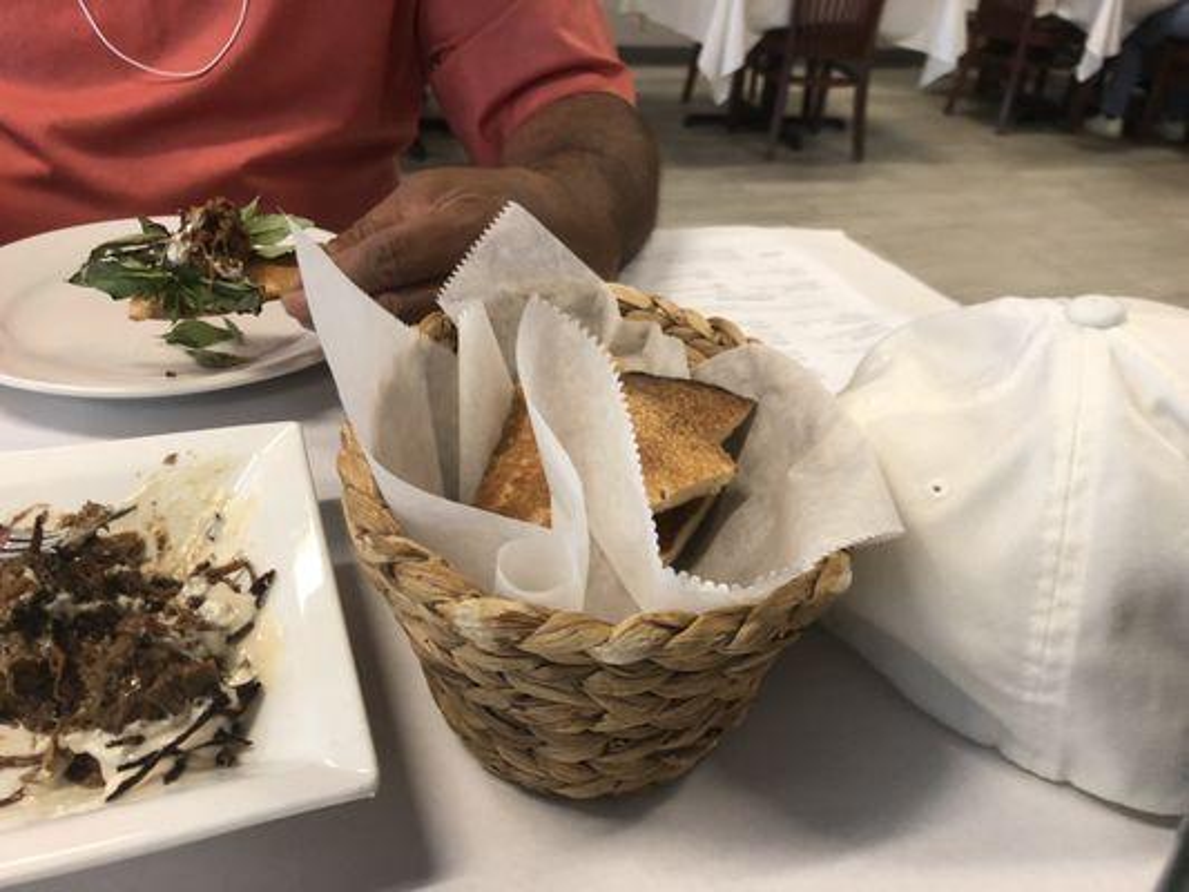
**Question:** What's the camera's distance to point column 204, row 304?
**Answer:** 28.3 in

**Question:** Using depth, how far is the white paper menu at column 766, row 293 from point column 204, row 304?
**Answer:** 11.9 in

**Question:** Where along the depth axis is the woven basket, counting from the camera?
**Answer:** 17.7 in

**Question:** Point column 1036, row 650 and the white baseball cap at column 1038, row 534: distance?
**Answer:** 1.5 in

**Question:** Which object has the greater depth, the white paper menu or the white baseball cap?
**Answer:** the white paper menu

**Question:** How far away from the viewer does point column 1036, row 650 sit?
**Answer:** 19.6 in

